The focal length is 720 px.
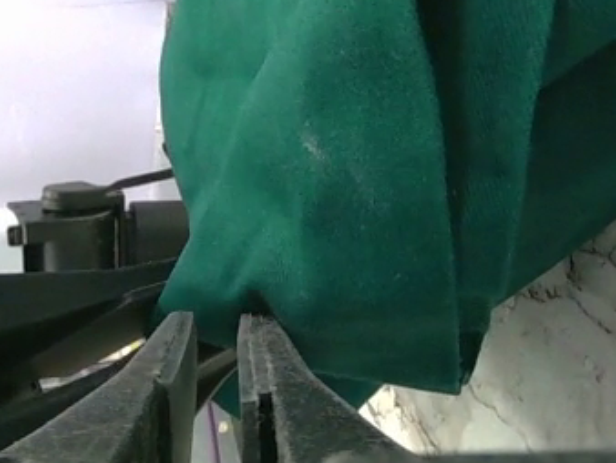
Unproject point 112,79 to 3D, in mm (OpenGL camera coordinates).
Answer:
(-207, 160, -743)

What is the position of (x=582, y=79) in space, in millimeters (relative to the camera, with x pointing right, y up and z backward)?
(39, 22, -106)

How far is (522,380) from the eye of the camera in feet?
0.656

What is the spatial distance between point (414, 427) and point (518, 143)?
0.180 m

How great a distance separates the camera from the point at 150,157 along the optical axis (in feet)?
2.695

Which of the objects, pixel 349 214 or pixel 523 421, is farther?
pixel 523 421

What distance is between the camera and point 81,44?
70.8 cm

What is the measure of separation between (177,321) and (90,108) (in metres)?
0.676

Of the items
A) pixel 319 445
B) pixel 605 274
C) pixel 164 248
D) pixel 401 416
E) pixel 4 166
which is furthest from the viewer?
pixel 4 166

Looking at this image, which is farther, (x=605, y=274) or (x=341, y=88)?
(x=605, y=274)

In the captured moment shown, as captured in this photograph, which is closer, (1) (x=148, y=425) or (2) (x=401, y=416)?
(1) (x=148, y=425)

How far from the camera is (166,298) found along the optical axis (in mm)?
159

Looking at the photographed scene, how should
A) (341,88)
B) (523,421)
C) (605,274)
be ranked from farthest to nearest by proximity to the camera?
(523,421)
(605,274)
(341,88)

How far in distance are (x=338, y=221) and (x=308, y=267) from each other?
0.037 ft

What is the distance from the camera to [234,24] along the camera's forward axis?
23.2cm

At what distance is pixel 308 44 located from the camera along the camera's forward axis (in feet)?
0.343

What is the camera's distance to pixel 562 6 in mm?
89

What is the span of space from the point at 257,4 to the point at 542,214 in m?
0.115

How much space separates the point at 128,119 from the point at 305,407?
2.401 feet

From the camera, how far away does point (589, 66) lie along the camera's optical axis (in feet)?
0.340

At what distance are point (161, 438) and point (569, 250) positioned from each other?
0.107m

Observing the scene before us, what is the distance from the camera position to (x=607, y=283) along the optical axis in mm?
169

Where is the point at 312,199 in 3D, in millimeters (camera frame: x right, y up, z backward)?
(1, 5, -115)
